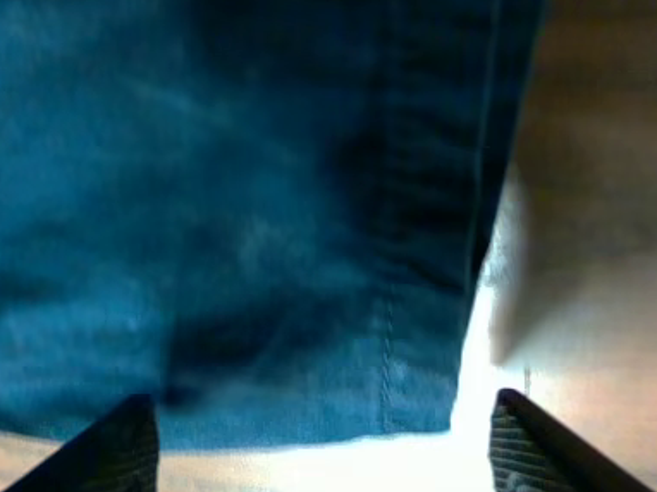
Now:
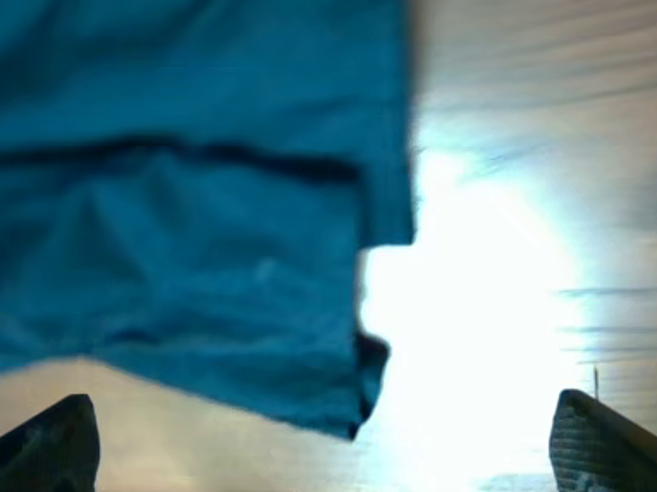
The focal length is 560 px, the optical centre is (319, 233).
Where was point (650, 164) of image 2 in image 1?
out of view
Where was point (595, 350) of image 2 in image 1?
out of view
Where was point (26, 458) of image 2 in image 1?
on the gripper
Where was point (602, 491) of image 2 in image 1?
on the gripper
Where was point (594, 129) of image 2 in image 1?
out of view
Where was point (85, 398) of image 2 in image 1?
on the gripper
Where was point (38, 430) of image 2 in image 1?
on the gripper
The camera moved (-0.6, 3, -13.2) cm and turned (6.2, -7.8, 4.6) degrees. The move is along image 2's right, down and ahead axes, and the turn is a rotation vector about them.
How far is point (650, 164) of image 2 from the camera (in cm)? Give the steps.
Same point in image 1: out of view, so can't triangulate
Depth by eye: about 19.6 cm
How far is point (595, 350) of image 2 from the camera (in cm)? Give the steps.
Same point in image 1: out of view, so can't triangulate
Depth by eye: about 23.3 cm
